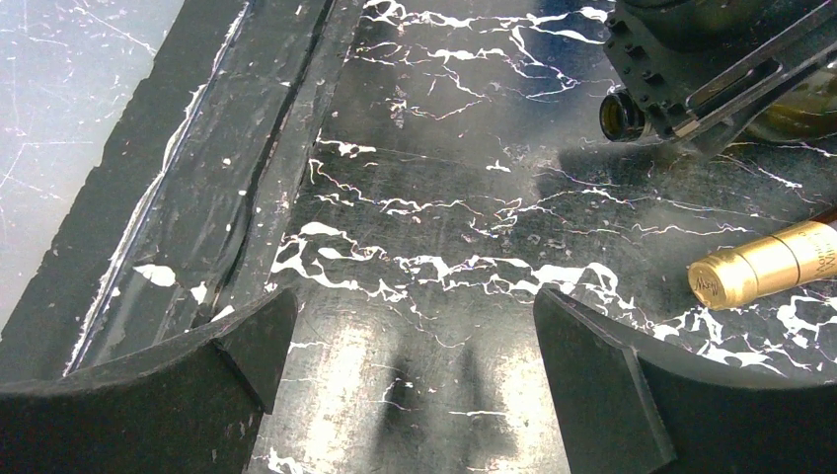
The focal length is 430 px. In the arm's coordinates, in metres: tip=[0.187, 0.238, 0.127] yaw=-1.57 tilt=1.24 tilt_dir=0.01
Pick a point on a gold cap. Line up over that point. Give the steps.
Gold cap: pixel (722, 276)
Spot straight below the gripper: (420, 342)
Error right in the picture ≈ 0.148 m
Error up in the picture ≈ 0.022 m
Picture right, in the arm's axes = (cos(yaw), sin(yaw)) = (cos(-1.57), sin(-1.57)) = (0.001, -1.000)
Picture up, in the arm's axes = (-sin(yaw), cos(yaw)) = (1.000, 0.001)
Move = error right × picture right + error up × picture up = 0.148 × (0.001, -1.000) + 0.022 × (1.000, 0.001) = (0.022, -0.148) m
Target = tip + move = (0.187, 0.238) + (0.022, -0.148) = (0.209, 0.090) m
Distance to move = √(0.022² + (-0.148)²) = 0.150 m
Already lined up (within 0.02 m)? 0.150 ≥ 0.02, so no
